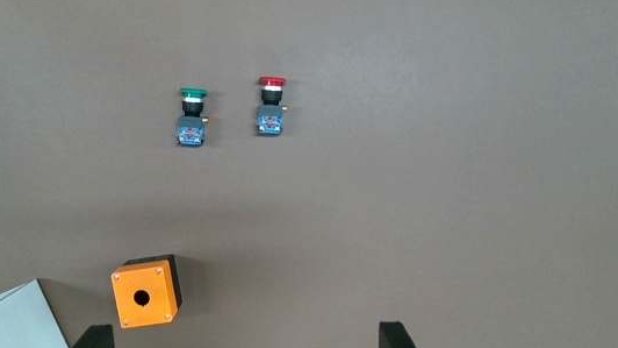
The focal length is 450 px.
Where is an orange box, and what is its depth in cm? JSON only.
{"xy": [146, 282], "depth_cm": 60.3}
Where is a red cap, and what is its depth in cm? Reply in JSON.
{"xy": [270, 80], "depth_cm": 61.6}
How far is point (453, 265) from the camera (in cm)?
65.6
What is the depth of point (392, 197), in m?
0.649
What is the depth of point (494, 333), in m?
0.664
